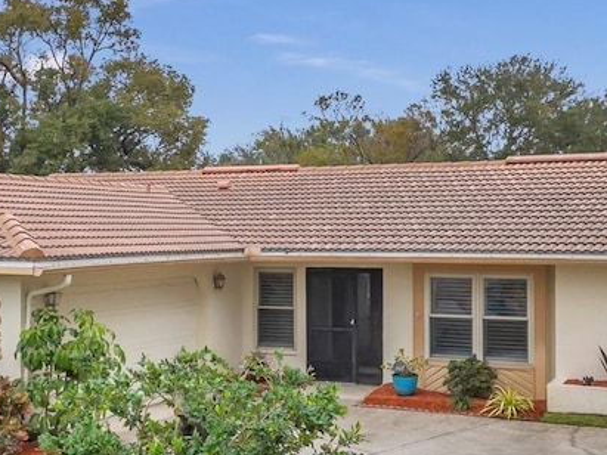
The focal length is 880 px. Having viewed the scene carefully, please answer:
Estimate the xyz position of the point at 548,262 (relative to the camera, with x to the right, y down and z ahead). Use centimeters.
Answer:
(361, 53, 1351)

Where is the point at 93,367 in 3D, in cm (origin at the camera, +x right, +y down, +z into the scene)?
(-148, 98, 605)

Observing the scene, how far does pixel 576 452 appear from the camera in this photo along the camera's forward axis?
36.6 feet

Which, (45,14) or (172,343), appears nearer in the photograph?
(172,343)

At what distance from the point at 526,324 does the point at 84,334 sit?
9.77 m

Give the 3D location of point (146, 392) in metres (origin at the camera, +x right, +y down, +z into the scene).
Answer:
(-1.06, 1.11, 5.81)

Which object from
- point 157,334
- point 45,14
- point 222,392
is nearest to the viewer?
point 222,392

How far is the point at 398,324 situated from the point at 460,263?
1.52 metres

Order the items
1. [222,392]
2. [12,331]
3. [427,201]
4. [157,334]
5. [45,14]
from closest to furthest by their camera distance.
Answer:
1. [222,392]
2. [12,331]
3. [157,334]
4. [427,201]
5. [45,14]

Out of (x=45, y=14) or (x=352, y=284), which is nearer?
(x=352, y=284)

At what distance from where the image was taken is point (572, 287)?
13.9 meters

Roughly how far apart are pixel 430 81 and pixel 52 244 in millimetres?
33300

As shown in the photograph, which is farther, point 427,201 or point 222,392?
point 427,201

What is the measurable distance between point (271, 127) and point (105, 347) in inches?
1590

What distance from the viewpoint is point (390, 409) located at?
1380 cm

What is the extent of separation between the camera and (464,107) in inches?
1630

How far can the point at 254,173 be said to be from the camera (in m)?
19.9

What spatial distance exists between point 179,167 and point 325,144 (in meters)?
8.34

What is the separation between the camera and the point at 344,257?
48.6 feet

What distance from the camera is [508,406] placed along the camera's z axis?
531 inches

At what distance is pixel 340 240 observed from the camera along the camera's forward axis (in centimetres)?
1526

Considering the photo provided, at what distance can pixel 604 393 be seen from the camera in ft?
43.2

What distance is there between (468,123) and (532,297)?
27.6 meters
